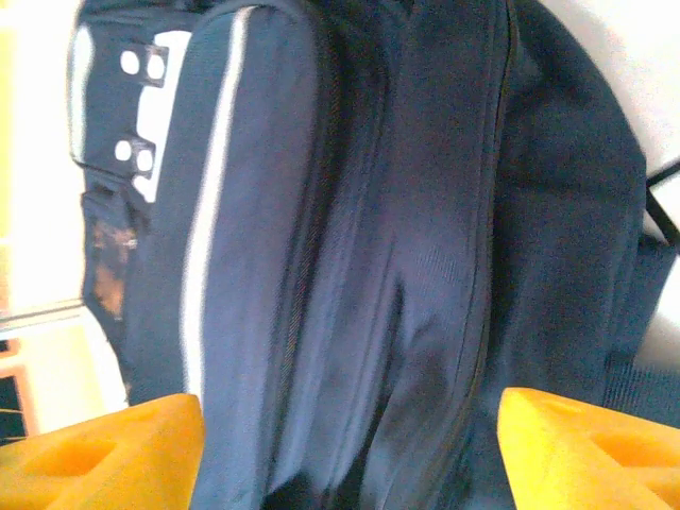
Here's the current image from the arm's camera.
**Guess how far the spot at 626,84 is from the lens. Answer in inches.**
5.2 in

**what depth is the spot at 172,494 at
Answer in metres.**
0.079 m

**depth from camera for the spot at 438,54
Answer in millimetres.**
135 mm

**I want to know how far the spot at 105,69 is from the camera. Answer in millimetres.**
309 mm

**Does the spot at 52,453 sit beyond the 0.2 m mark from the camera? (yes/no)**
no

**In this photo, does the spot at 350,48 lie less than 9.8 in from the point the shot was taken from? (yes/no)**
yes

